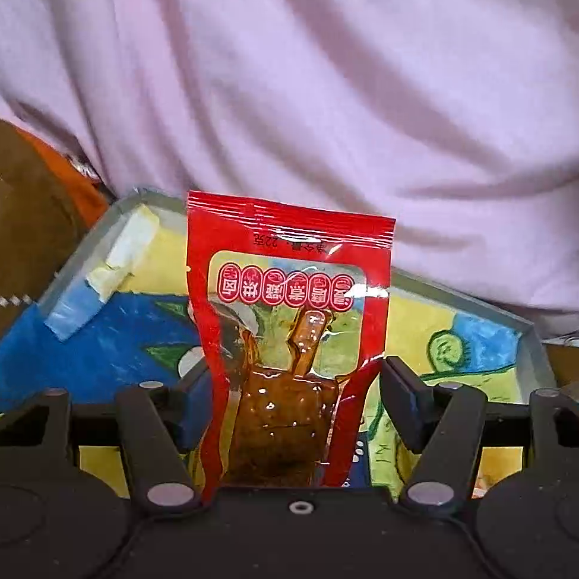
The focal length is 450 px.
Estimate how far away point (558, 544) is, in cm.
4.4
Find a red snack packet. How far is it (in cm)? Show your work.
Pixel: (288, 288)
Endpoints: (202, 344), (384, 346)
Apparent size = √((384 - 202)² + (346 - 344)²) = 182 px
Physical size ≈ 5.8 cm
Depth = focal length · physical size / apparent size = 450 · 5.8 / 182 = 14.3 cm
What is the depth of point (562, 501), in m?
0.052
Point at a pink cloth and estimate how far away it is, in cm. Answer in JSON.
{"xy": [452, 44], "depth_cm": 29.5}
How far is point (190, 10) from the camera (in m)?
0.265
